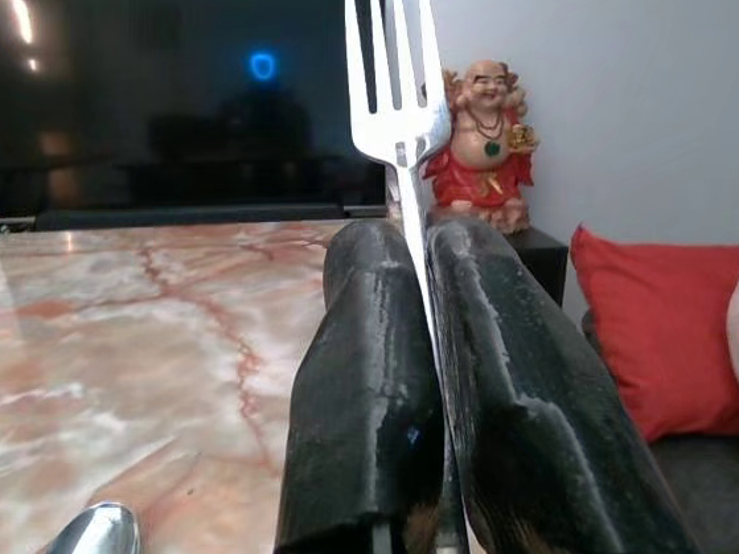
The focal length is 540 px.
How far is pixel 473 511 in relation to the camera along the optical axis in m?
0.071

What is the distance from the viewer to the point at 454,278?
0.077m

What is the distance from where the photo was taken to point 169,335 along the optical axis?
477 millimetres

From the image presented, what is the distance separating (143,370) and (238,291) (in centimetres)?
17.6

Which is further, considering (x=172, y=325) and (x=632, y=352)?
(x=632, y=352)

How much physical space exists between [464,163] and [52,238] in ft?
3.391

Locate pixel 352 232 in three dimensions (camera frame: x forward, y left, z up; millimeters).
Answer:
(95, 3, 8)

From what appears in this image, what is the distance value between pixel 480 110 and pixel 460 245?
1.465 metres

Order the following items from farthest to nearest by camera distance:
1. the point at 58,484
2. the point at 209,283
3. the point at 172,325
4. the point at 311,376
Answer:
the point at 209,283 → the point at 172,325 → the point at 58,484 → the point at 311,376

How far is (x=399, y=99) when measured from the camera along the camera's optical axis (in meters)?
0.130

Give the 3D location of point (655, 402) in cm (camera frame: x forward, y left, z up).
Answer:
(83.0, -44.4, -19.5)

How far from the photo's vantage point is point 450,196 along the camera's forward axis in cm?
150.1

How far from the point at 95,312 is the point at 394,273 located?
0.535 metres

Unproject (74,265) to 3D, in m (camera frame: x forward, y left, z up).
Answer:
(0.691, 0.393, 0.016)

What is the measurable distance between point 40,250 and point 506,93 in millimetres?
1215

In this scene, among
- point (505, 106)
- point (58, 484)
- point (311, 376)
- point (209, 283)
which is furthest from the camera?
point (505, 106)

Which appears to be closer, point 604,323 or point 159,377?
point 159,377

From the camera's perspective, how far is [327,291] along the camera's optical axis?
3.44 inches

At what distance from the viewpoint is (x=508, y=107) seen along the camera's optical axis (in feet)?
4.872

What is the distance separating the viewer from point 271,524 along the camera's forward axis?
10.46 inches

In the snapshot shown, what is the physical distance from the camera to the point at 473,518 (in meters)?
0.072

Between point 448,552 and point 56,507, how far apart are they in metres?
0.285

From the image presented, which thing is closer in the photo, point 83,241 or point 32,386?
point 32,386
